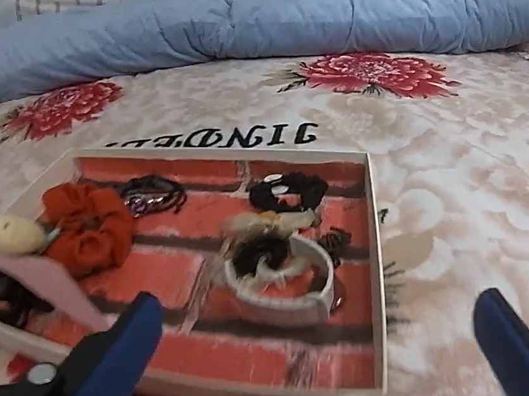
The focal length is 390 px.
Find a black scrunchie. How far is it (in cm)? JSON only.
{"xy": [302, 184], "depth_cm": 35.2}
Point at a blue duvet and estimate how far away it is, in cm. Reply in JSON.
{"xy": [482, 4], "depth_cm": 73.3}
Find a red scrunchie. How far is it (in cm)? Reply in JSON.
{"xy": [93, 218], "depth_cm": 28.9}
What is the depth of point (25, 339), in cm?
17.6
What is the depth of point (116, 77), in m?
0.734
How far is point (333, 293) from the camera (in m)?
0.235
